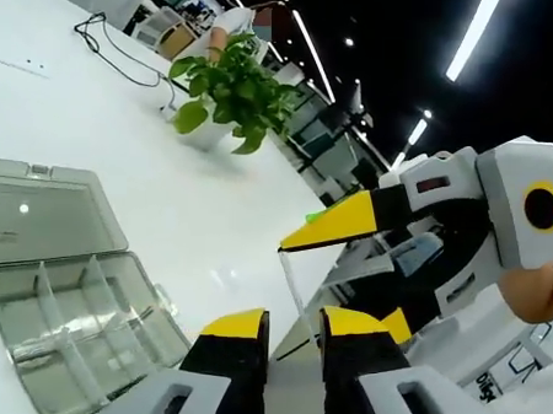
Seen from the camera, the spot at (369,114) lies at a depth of 16.7 ft.
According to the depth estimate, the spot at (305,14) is 13.1 ft from the camera.
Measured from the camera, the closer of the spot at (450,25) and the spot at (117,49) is the spot at (117,49).
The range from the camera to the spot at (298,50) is 16.5 ft.
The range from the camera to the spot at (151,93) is 2.1 ft.
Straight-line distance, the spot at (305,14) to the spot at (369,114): 8.3 ft.
